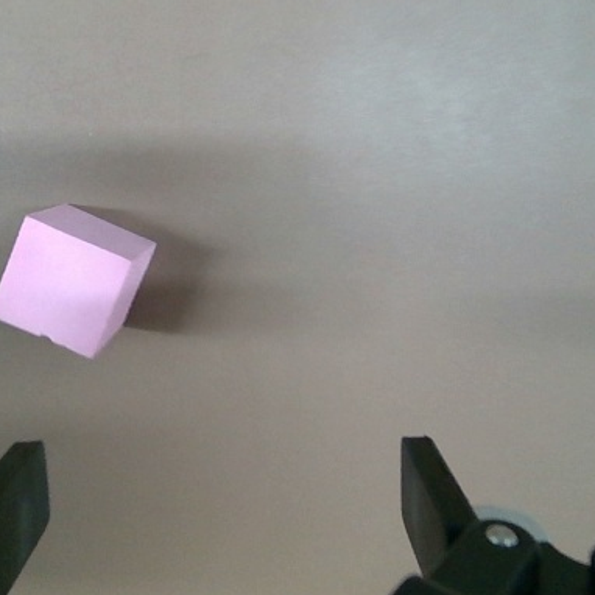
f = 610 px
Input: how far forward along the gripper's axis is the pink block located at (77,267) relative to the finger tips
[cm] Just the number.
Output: 16.7
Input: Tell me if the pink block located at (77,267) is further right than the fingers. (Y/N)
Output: N
